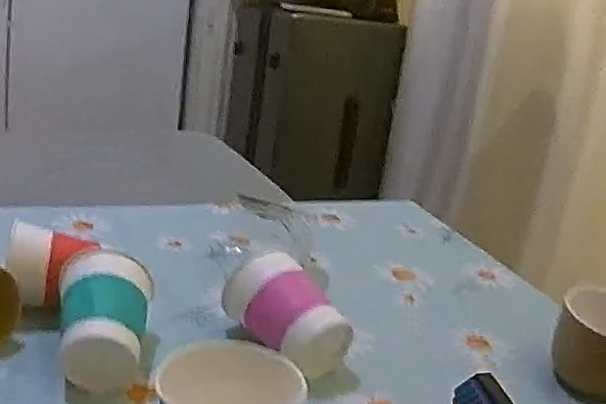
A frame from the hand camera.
1. Any idea how wide the teal-banded cup at <105, 287> is, in inches? Digits only.
2.4
2. I need the actual distance from the teal-banded cup at <105, 287> to the brown cup at <605, 343>, not the on-screen one. I need it in inches. Digits only.
15.1
3. How far does the brown cup at <605, 343> lie from the point of view of this shot, in inches? Digits only.
16.6
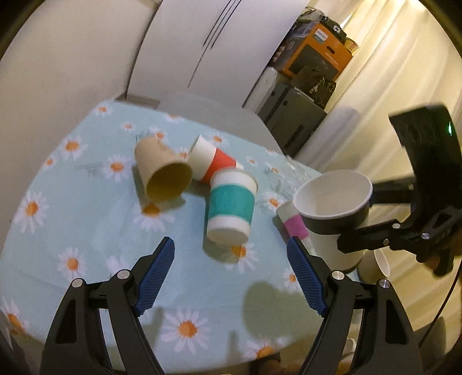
4. I need the actual distance from the brown cup at <166, 175> to the teal-banded cup at <234, 188>, not the on-screen one. I need it in inches. Digits only.
3.9
5. How far does the brown cup at <166, 175> lie from the point of view of this shot, in inches? Digits only.
9.6
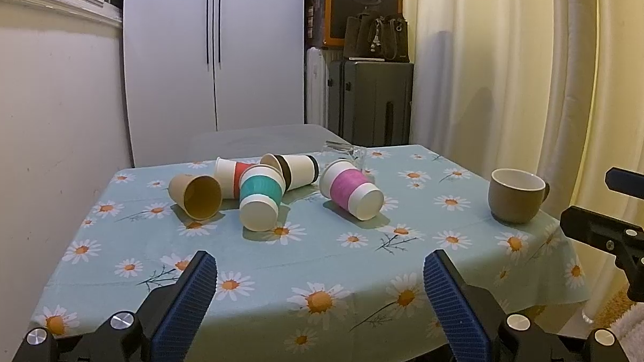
6. I need the actual distance from the brown mug at <517, 194> to the teal-sleeved cup at <262, 185>, not the on-screen one. I need it in inches. Digits only.
15.2
7. How far does the brown mug at <517, 194> lie from the point of view of this shot, in inches? Digits only.
17.5
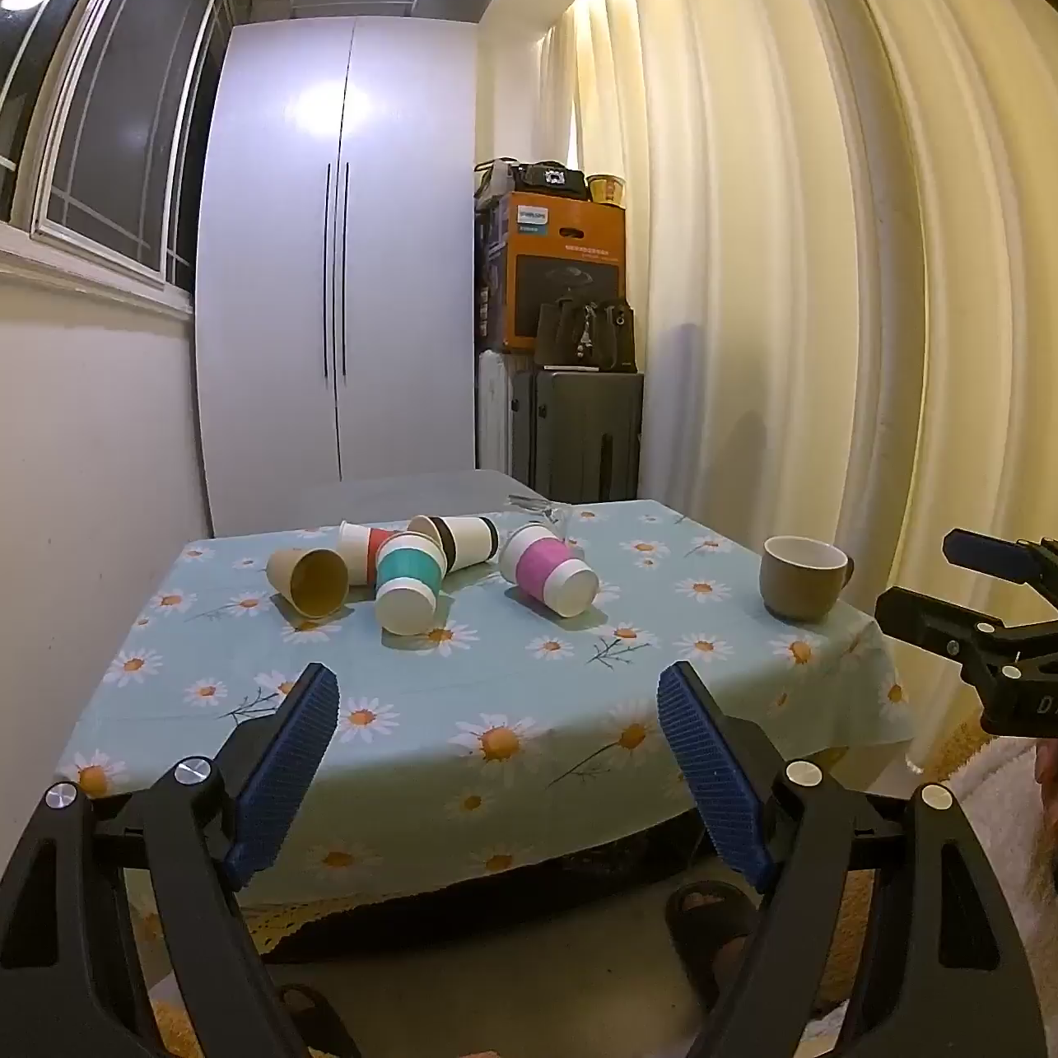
8. I need the actual distance from the teal-sleeved cup at <409, 561> to the orange box at <551, 249>, not the on-screen one. I need it in inches. Digits only.
53.0
9. How far does the orange box lie from the point of view of this shot, in inches? Digits only.
55.7
